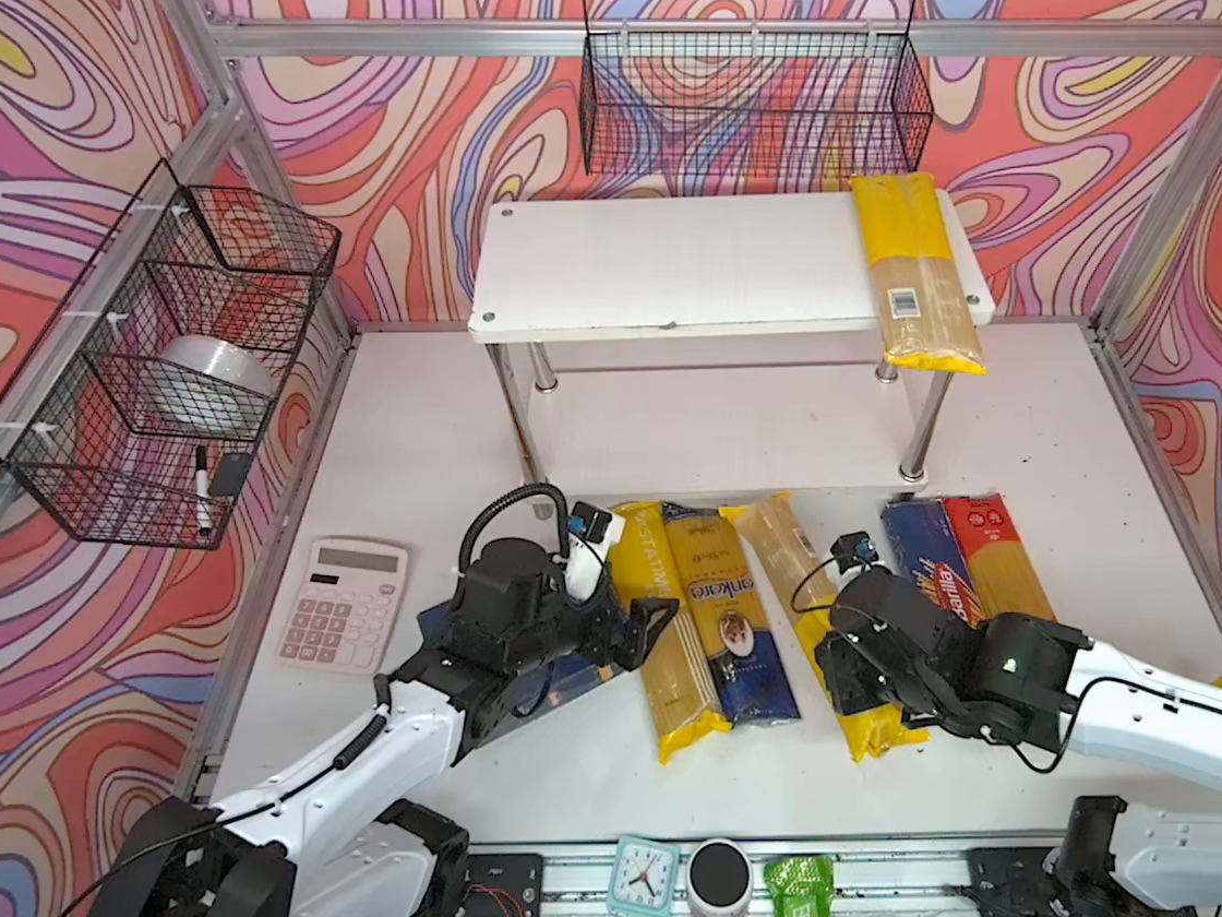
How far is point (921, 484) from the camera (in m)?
0.991
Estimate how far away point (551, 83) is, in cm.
98.7
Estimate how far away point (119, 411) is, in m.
0.735
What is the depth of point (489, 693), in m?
0.634
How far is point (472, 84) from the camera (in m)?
0.983
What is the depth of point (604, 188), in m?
1.099
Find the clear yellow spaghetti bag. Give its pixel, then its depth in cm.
(924, 310), 72.7 cm
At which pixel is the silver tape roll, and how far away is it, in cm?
(211, 354), 75.4 cm
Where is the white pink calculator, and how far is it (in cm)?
(343, 620), 90.4 cm
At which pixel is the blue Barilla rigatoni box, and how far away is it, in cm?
(577, 669), 82.1 cm
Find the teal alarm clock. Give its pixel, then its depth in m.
(643, 874), 0.742 m
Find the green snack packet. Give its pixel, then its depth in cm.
(803, 885), 74.4 cm
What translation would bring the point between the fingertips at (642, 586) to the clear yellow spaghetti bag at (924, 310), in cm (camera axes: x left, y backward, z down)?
-26.4, 12.0, -27.9
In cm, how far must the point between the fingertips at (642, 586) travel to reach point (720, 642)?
11.5
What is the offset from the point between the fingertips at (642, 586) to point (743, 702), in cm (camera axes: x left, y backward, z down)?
-10.7, 0.1, 12.2
